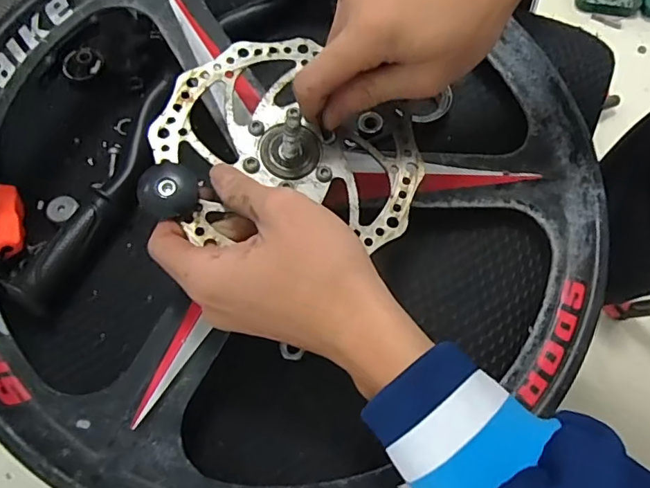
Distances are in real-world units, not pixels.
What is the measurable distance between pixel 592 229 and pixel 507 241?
5.2 centimetres

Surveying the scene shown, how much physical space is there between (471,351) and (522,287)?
0.058 meters

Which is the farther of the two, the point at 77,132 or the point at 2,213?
the point at 77,132

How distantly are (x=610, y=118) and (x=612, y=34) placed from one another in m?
0.201

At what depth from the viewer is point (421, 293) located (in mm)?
325

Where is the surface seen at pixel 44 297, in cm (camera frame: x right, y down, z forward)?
(-17.7, 3.4, 31.9)

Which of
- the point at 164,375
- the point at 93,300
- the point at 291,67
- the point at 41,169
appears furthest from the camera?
the point at 41,169

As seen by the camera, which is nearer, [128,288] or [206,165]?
[206,165]

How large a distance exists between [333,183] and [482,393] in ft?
0.456

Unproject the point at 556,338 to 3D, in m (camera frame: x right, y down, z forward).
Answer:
(0.140, 0.057, 0.305)

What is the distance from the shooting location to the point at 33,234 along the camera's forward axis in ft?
1.169

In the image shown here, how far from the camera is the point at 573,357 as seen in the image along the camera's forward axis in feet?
0.963

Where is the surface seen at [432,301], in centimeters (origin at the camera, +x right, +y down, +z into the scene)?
(7.0, 3.7, 32.4)

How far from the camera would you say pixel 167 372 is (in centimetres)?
27.9

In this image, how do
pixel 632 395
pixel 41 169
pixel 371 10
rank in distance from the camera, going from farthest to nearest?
pixel 632 395 → pixel 41 169 → pixel 371 10

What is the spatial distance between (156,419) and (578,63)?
399 mm

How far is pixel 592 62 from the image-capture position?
40.5 centimetres

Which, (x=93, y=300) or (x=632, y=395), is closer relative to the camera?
(x=93, y=300)

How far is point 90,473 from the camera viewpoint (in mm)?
254

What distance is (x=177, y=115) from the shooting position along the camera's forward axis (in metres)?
0.289

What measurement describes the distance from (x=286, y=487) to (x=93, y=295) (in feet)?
0.592

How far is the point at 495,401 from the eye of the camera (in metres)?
0.212

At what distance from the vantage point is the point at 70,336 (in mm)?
328
